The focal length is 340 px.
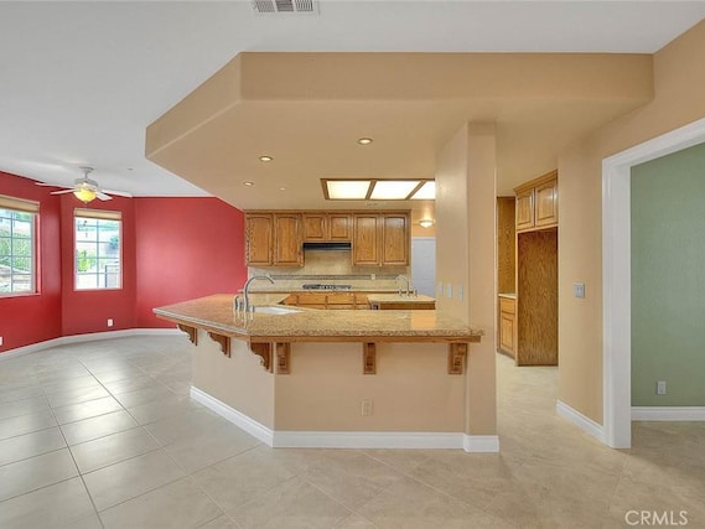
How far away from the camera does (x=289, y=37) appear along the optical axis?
6.32 ft

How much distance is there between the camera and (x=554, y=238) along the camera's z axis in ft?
14.7

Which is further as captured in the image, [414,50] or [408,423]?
[408,423]

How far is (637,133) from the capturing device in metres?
2.32

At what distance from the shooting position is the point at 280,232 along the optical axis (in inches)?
233

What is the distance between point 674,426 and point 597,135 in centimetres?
244

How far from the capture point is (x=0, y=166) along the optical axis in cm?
438

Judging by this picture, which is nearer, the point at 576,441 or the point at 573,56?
the point at 573,56

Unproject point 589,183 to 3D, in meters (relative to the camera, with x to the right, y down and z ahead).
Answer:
(1.89, -0.64, 2.77)

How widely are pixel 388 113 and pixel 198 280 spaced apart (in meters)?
5.34

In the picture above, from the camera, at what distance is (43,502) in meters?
1.86

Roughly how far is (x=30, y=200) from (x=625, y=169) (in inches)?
285

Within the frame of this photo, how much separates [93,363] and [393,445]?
4350mm

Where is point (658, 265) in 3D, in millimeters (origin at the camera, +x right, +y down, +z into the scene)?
(2618, 10, 2983)

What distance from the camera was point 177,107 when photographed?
2.64 metres

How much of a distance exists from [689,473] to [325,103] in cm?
326

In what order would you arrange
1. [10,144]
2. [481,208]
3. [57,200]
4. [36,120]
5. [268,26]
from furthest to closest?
1. [57,200]
2. [10,144]
3. [36,120]
4. [481,208]
5. [268,26]

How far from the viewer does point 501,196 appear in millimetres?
4957

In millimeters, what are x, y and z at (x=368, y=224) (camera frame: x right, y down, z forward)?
(271, -693, 5934)

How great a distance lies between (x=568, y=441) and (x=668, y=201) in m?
2.18

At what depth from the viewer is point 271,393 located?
2523mm

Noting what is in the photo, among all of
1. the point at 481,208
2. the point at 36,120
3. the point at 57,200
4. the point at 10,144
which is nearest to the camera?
the point at 481,208

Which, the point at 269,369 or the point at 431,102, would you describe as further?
the point at 269,369
